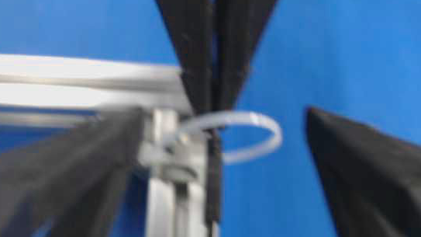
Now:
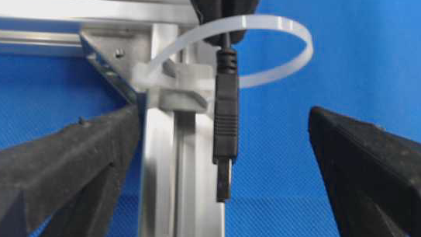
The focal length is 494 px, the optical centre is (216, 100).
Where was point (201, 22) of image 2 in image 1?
[195, 114]
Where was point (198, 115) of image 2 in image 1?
[191, 184]
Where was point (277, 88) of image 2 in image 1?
[255, 159]
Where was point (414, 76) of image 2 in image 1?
hidden
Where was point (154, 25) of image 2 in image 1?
[156, 110]
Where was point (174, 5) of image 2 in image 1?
[174, 93]
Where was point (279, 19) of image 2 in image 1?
[255, 115]
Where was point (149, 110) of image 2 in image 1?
[152, 180]
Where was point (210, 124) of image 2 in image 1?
[201, 192]
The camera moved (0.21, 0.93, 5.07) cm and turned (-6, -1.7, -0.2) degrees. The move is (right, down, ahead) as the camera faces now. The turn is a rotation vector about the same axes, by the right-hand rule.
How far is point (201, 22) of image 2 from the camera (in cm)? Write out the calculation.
Same point in image 1: (195, 114)
Lens distortion: small
Corrected for the turn = (195, 114) rotated by (6, 1.7, 0.2) degrees = (210, 62)
Parallax in y = 62 − 22 = 40 px
Pixels from centre = 62 − 100 = -38 px
Depth = (focal length × move down − pixels from centre × move ahead) ÷ parallax = (494 × 0.93 − (-38) × 5.07) ÷ 40 = (459.42 − (-192.66)) ÷ 40 = 652.08 ÷ 40 = 16.3 cm
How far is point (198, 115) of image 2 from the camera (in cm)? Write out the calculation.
Same point in image 1: (191, 184)
Lens distortion: small
Corrected for the turn = (191, 184) rotated by (6, 1.7, 0.2) degrees = (206, 131)
Parallax in y = 131 − 115 = 16 px
Pixels from centre = 131 − 100 = 31 px
Depth = (focal length × move down − pixels from centre × move ahead) ÷ parallax = (494 × 0.93 − 31 × 5.07) ÷ 16 = (459.42 − 157.17) ÷ 16 = 302.25 ÷ 16 = 18.9 cm
